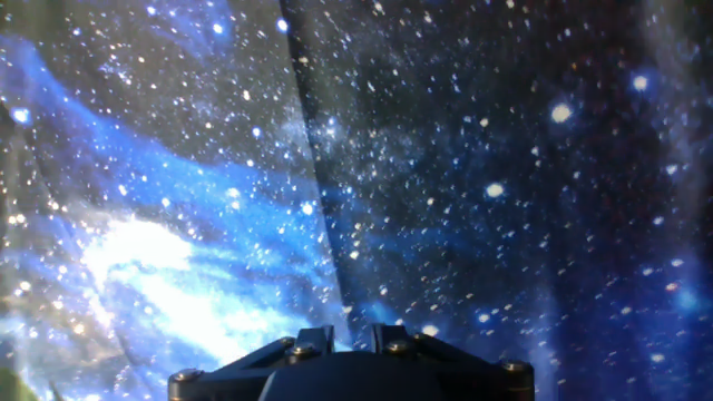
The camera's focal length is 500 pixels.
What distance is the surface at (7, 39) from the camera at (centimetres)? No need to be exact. 27
